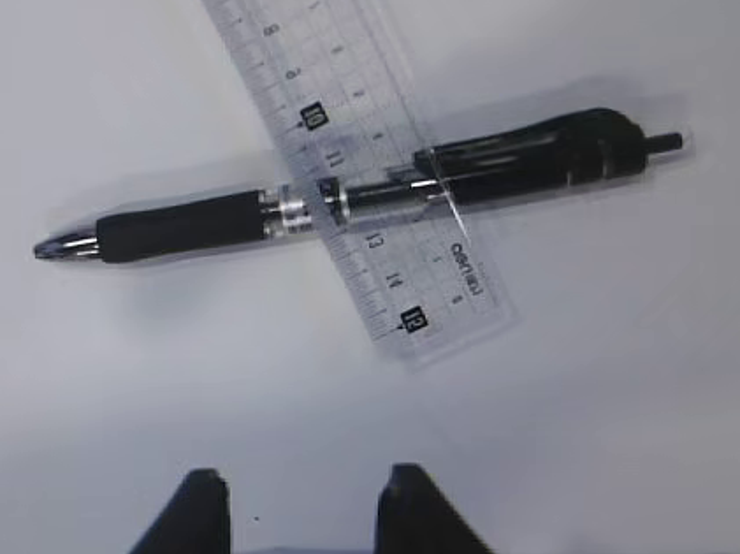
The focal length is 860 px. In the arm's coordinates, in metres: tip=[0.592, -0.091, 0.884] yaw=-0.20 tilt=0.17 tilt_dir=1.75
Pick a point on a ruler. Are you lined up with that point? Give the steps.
Ruler: at (292, 4)
Spot straight below the gripper: (313, 320)
Gap right in the picture ≈ -0.005 m
Gap up in the picture ≈ 0.072 m
Picture right, in the arm's axes = (cos(yaw), sin(yaw)) = (cos(-0.20), sin(-0.20)) = (0.980, -0.199)
Picture up, in the arm's axes = (-sin(yaw), cos(yaw)) = (0.199, 0.980)
Move = gap right × picture right + gap up × picture up = -0.005 × (0.980, -0.199) + 0.072 × (0.199, 0.980) = (0.009, 0.072) m
Target = tip + move = (0.592, -0.091) + (0.009, 0.072) = (0.601, -0.019) m
Length of the move = √(0.009² + 0.072²) = 0.073 m
Lined up (within 0.02 m)? 0.073 ≥ 0.02, so no
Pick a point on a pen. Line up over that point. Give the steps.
Pen: at (593, 145)
Spot straight below the gripper: (313, 320)
Gap right in the picture ≈ 0.061 m
Gap up in the picture ≈ 0.042 m
Picture right, in the arm's axes = (cos(yaw), sin(yaw)) = (cos(-0.20), sin(-0.20)) = (0.980, -0.199)
Picture up, in the arm's axes = (-sin(yaw), cos(yaw)) = (0.199, 0.980)
Move = gap right × picture right + gap up × picture up = 0.061 × (0.980, -0.199) + 0.042 × (0.199, 0.980) = (0.068, 0.029) m
Target = tip + move = (0.592, -0.091) + (0.068, 0.029) = (0.660, -0.062) m
Length of the move = √(0.068² + 0.029²) = 0.074 m
Lined up before the move (within 0.02 m)? 0.074 ≥ 0.02, so no
